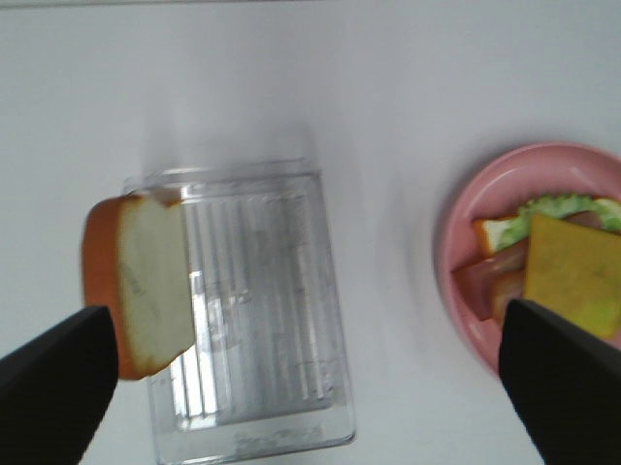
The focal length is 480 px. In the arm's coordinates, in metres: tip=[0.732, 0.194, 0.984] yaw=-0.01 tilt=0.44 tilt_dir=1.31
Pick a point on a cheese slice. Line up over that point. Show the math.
Cheese slice: pixel (572, 265)
Going straight down, the gripper lands at: (264, 270)
Gap right in the picture ≈ 0.231 m
Gap up in the picture ≈ 0.007 m
Picture right, in the arm's axes = (cos(yaw), sin(yaw)) = (cos(-0.01), sin(-0.01)) = (1.000, -0.010)
Picture up, in the arm's axes = (-sin(yaw), cos(yaw)) = (0.010, 1.000)
Move = gap right × picture right + gap up × picture up = 0.231 × (1.000, -0.010) + 0.007 × (0.010, 1.000) = (0.231, 0.005) m
New position = tip + move = (0.732, 0.194) + (0.231, 0.005) = (0.963, 0.199) m
Length of the move = √(0.231² + 0.005²) = 0.231 m
Lined up already (within 0.02 m)? 0.231 ≥ 0.02, so no
